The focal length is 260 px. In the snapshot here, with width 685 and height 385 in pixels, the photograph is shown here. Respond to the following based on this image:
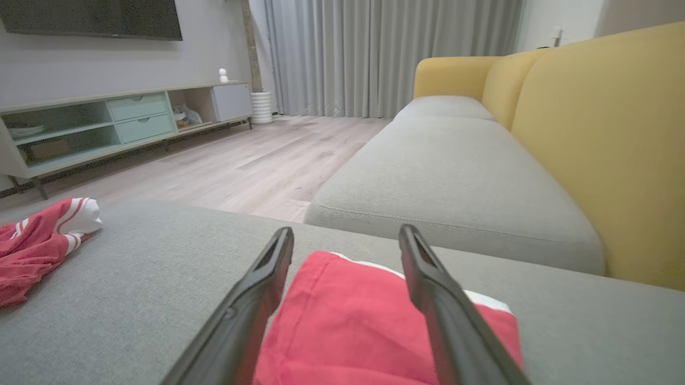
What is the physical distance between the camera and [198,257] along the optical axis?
0.325 metres

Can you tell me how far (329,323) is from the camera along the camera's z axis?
0.582 ft

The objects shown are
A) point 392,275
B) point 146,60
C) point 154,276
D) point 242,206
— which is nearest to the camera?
point 392,275

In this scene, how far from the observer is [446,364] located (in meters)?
0.063

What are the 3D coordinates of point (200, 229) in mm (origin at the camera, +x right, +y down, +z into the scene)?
(-212, 23, 393)

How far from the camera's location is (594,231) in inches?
17.90

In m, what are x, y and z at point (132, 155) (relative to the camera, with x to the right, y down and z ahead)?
(-1.776, -0.499, 2.189)

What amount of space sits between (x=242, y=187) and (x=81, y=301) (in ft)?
4.310

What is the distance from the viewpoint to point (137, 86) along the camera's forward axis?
212.3 centimetres

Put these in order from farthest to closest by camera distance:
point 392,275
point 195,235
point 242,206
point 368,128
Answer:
point 368,128
point 242,206
point 195,235
point 392,275

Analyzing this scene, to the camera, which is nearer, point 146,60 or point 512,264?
point 512,264

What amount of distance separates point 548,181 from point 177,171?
2.012m

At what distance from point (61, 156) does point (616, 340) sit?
2.511 meters

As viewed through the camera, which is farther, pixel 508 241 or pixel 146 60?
pixel 146 60

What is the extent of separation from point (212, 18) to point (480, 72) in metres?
2.674

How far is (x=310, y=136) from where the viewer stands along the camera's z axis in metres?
2.635

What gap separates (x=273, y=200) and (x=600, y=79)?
49.03 inches

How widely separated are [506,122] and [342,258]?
1482 mm

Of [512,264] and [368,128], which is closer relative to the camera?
[512,264]

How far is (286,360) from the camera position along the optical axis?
6.51 inches

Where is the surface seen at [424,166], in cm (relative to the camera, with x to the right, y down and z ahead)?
(19.7, -11.5, 63.6)

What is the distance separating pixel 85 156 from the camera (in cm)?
158.9

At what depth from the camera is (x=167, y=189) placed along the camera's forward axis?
59.88 inches
